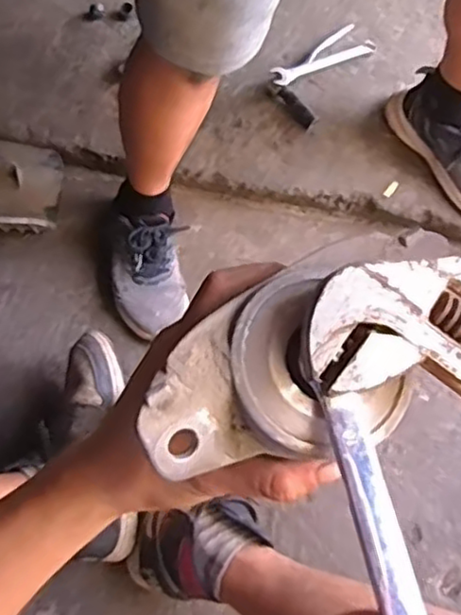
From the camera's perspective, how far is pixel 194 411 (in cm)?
25.3

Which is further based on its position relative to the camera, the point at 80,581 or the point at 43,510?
the point at 80,581

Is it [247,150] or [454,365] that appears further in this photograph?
[247,150]

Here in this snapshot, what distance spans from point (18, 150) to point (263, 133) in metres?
0.42

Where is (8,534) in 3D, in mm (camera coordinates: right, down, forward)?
(-109, 111, 325)

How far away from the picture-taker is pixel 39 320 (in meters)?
0.98

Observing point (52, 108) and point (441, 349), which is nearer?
point (441, 349)

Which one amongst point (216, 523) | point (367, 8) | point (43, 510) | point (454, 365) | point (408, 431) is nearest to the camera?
point (454, 365)

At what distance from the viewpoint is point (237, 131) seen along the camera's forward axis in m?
1.12

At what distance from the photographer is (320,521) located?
3.073 ft

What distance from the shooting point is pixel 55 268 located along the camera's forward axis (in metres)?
1.05

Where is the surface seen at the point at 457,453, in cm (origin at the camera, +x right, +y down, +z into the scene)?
(30.4, 19.6, 98.1)

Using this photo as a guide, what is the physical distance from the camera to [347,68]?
1.22 meters

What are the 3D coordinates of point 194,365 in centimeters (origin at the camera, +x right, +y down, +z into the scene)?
(-1.4, 2.1, 25.6)

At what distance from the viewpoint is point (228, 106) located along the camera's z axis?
114.3cm

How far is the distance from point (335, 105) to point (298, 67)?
0.307 feet

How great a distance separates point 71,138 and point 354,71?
0.53 m

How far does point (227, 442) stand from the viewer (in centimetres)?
26.7

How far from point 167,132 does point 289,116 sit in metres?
0.35

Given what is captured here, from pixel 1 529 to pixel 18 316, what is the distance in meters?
0.68

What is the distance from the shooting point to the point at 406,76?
48.25 inches

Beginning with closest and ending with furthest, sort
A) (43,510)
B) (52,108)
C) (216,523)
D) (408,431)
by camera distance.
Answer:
1. (43,510)
2. (216,523)
3. (408,431)
4. (52,108)

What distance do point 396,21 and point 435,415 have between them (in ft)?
2.44
